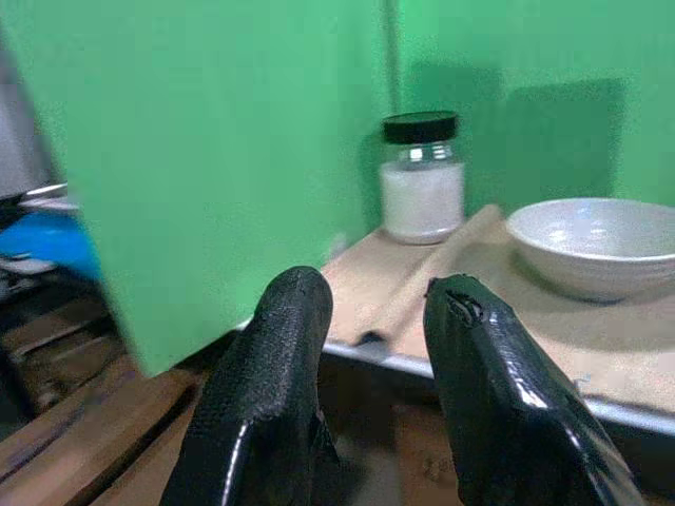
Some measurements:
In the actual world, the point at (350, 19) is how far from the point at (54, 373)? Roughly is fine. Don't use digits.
Eight hundred fifty-five millimetres.
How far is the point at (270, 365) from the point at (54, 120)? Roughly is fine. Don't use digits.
Two hundred eighty-five millimetres.
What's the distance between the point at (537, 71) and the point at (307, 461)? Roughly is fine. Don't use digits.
Five hundred fifty-eight millimetres.
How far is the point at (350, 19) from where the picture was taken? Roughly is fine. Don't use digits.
Four hundred ninety-nine millimetres.
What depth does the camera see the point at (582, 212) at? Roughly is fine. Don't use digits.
Four hundred fifty-seven millimetres.
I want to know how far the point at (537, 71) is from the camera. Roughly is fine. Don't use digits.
Five hundred six millimetres.
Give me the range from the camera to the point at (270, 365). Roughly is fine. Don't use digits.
Sixty-five millimetres.
